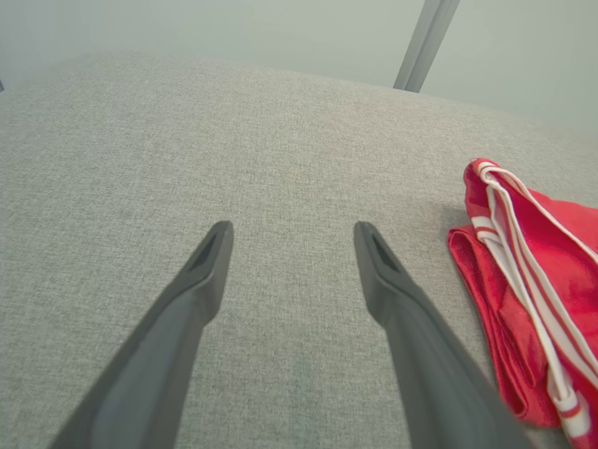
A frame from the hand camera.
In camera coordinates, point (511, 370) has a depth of 15.7 centimeters.
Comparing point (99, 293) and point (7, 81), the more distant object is point (7, 81).
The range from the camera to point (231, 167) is 22.6 centimeters.
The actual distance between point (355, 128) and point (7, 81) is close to 89.8 centimeters.
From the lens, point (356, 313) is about 16.9 centimeters away.
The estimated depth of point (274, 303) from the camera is 16.4 centimeters.
